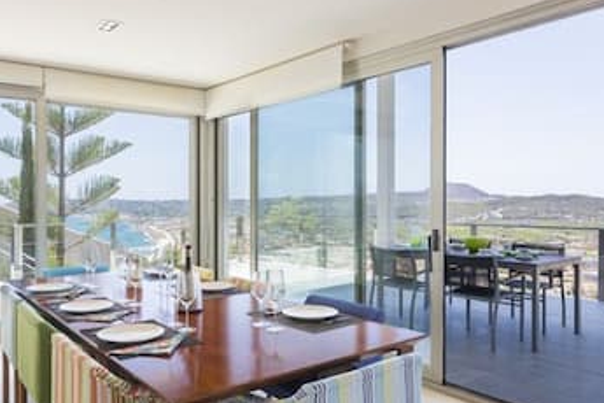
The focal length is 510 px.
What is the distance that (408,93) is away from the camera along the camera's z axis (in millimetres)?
3743

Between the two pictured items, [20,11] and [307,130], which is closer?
[20,11]

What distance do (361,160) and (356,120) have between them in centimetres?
32

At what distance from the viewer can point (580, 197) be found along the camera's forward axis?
13.4 ft

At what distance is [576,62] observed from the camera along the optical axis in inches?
147

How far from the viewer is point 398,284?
3.83 meters

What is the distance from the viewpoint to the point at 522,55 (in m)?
3.75

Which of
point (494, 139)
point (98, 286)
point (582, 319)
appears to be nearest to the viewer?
point (98, 286)

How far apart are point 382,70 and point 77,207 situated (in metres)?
3.14

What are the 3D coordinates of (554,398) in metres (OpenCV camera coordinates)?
(1.51, 1.20, 3.30)

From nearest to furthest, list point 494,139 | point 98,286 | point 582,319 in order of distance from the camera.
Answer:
point 98,286
point 494,139
point 582,319

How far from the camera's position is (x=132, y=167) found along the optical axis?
528 cm

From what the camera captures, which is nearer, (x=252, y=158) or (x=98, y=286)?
(x=98, y=286)

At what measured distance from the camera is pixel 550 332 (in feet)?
15.1

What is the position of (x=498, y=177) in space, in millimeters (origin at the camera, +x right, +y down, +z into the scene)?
(1472, -183, 4077)

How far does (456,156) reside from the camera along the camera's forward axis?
3.58 metres

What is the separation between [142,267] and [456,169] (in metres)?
2.17

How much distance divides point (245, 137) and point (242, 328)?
11.5 ft

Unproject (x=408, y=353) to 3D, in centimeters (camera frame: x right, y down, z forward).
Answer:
(38, 55, 193)

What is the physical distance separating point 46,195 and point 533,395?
4.17 m

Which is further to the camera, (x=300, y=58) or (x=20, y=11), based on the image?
(x=300, y=58)

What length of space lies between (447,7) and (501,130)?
1.09m

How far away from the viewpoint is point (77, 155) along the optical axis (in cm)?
485
